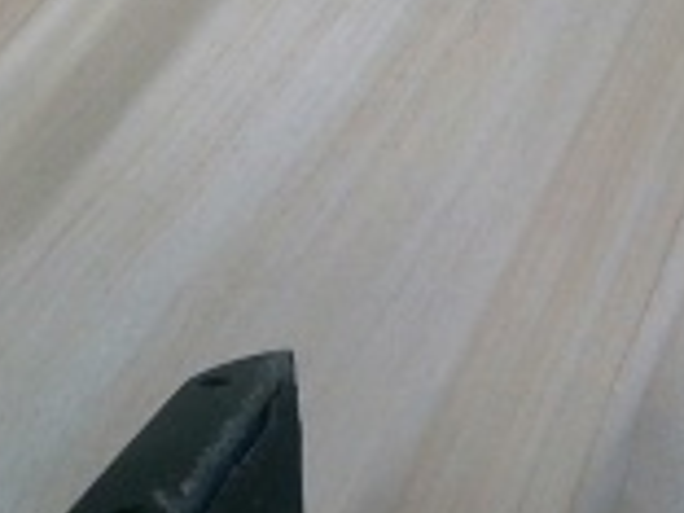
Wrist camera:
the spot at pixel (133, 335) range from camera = 5.4 inches
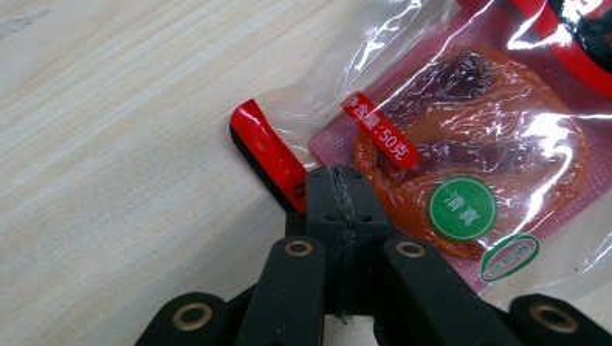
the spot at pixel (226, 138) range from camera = 4.9 inches
